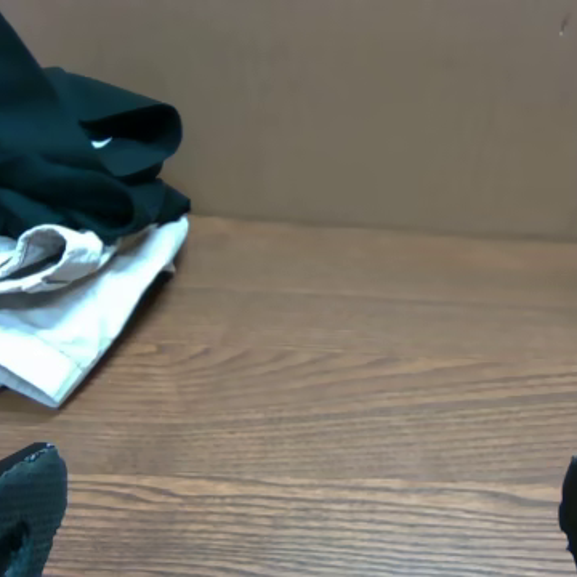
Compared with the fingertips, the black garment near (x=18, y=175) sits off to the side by 19 centimetres to the left.
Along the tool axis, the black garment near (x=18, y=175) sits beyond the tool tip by 26 centimetres.
